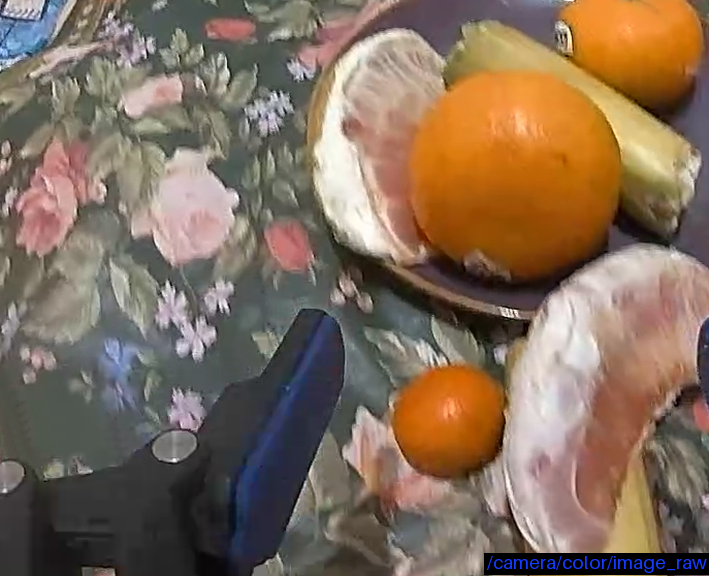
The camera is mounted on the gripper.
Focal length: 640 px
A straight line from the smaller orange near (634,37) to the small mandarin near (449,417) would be 15.9 cm long.
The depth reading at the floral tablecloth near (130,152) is 25.3 cm.
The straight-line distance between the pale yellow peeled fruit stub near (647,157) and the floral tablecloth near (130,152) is 20.3 cm.
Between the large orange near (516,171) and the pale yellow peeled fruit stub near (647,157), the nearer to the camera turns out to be the large orange.
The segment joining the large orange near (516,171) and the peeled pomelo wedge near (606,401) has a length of 6.7 cm.
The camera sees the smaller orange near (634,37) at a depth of 21.3 cm.
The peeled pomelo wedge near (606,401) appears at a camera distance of 14.4 cm.
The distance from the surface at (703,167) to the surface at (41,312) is 26.6 cm.
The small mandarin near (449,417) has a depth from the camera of 17.6 cm.
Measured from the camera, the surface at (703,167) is 22.2 cm away.
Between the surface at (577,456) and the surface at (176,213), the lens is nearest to the surface at (577,456).
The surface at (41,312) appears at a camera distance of 22.4 cm.
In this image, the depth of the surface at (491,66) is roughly 22.6 cm.
